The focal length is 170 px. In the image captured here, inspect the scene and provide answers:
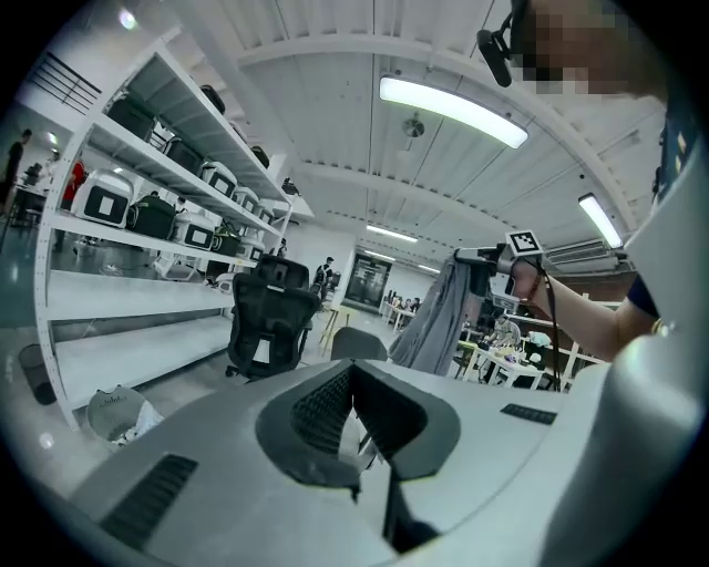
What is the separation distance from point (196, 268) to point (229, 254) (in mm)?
2979

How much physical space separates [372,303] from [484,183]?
4.00 metres

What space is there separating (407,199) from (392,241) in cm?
168.0

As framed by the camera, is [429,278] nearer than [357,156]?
No

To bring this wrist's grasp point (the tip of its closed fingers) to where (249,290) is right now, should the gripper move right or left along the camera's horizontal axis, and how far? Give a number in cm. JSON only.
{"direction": "left", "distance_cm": 60.2}

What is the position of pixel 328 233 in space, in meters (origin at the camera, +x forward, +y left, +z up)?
(4.723, 0.716, 1.379)

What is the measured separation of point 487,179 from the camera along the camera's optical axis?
1.70 m

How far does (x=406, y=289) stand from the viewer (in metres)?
4.81

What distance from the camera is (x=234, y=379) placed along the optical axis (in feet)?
3.98

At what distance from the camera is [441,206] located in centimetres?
248.3

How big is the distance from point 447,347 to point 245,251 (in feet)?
6.41

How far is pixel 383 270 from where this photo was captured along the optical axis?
194.24 inches

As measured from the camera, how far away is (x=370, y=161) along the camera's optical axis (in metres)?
2.21

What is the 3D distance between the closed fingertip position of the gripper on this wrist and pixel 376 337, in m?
1.10

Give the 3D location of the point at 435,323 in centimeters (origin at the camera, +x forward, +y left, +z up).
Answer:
(35.5, -19.0, -10.0)

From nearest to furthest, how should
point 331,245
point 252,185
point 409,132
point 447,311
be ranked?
point 447,311
point 409,132
point 252,185
point 331,245

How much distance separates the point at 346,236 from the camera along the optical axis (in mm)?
4707

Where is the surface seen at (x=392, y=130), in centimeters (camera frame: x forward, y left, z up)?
(153.9, -46.1, 176.0)

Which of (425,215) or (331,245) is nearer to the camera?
(425,215)

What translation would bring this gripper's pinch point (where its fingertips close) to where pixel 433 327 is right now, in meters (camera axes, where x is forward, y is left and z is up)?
(0.246, -0.177, -0.054)

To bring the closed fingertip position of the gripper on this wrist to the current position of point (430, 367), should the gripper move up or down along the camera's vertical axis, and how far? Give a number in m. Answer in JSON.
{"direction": "down", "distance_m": 0.149}

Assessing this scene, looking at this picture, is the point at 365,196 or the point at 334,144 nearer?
the point at 334,144

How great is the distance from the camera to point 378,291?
16.250 ft

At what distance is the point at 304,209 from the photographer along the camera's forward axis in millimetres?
4409

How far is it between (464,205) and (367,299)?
3501 millimetres

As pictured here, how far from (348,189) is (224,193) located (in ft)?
8.47

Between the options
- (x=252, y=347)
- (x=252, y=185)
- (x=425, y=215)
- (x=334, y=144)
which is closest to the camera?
(x=252, y=347)
